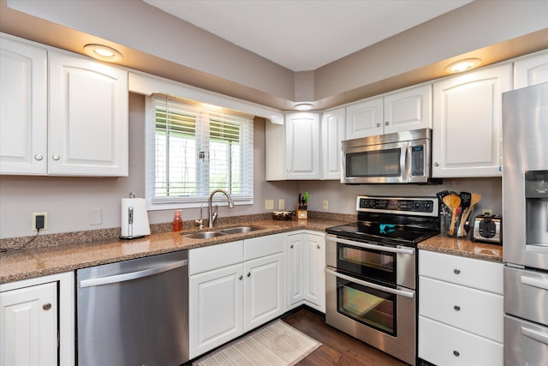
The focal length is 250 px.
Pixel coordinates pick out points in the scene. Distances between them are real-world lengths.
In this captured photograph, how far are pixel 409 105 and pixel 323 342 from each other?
2.15 m

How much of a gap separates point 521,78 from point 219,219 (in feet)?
8.56

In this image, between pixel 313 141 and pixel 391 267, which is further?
pixel 313 141

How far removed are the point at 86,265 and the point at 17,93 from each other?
40.8 inches

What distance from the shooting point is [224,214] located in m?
2.68

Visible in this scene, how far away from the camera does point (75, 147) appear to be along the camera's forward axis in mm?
1599

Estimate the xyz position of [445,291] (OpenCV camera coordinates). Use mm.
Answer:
(1157, 727, 1691)

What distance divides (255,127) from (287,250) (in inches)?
57.8

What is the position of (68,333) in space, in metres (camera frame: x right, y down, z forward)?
(-1.07, 0.79, 1.31)

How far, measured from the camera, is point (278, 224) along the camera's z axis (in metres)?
2.71

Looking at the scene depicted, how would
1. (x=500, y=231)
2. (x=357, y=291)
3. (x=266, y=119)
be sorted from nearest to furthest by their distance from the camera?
1. (x=500, y=231)
2. (x=357, y=291)
3. (x=266, y=119)

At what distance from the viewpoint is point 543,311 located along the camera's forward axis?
131 centimetres

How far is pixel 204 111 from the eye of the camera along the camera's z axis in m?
2.52

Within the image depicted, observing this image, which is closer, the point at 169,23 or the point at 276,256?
the point at 169,23

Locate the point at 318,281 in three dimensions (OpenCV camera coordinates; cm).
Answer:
(44, 97, 247)

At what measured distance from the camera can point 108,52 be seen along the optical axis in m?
1.61

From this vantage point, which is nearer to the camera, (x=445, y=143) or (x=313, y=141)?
(x=445, y=143)

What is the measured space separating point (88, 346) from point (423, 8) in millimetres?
2904

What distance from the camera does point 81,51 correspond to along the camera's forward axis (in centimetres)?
159

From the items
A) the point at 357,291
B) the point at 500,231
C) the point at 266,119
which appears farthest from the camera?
the point at 266,119

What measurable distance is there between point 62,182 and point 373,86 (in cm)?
254

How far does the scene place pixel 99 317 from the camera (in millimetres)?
1399

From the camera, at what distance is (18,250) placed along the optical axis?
1565 mm
